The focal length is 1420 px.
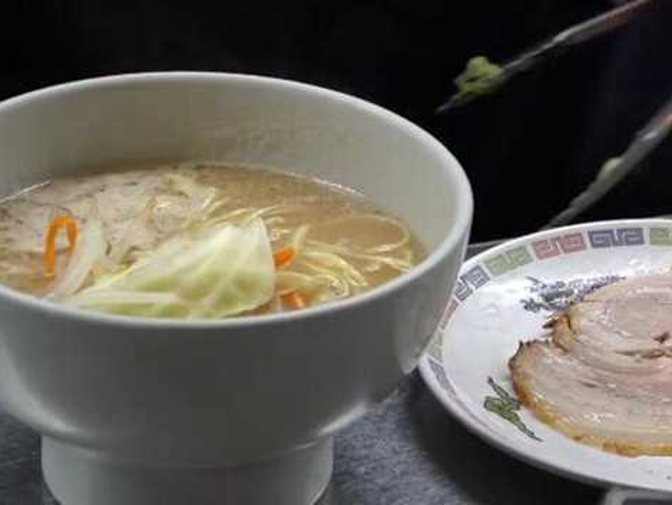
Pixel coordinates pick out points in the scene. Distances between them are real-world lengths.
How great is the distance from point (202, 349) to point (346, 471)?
0.19 meters

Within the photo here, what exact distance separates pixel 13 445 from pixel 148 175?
0.47ft

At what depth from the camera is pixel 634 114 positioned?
1.40 meters

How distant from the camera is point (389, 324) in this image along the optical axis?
0.54 m

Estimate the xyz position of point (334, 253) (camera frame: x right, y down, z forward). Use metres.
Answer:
(0.00, 0.00, 0.63)

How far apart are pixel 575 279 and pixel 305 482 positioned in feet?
0.95

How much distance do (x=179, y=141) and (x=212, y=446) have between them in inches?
7.8

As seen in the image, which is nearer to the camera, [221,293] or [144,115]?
[221,293]

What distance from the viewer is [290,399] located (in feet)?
1.75

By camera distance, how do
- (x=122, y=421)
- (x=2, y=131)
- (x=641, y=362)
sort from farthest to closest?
(x=641, y=362) > (x=2, y=131) > (x=122, y=421)

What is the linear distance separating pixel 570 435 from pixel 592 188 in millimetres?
255

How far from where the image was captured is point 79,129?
2.19 ft

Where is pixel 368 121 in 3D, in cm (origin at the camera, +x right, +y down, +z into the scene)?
(2, -6, 66)

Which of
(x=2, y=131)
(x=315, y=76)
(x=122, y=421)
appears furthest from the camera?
(x=315, y=76)

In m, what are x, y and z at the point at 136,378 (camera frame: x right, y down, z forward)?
(-0.07, 0.05, 0.51)

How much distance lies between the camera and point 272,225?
2.14ft

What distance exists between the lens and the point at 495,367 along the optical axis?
76cm

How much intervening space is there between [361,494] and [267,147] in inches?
6.8

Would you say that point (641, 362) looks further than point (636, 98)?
No

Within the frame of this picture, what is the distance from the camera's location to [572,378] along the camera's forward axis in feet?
2.46

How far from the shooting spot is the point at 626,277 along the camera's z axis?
2.79 ft

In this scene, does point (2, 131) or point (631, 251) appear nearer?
point (2, 131)

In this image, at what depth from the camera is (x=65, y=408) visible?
536mm
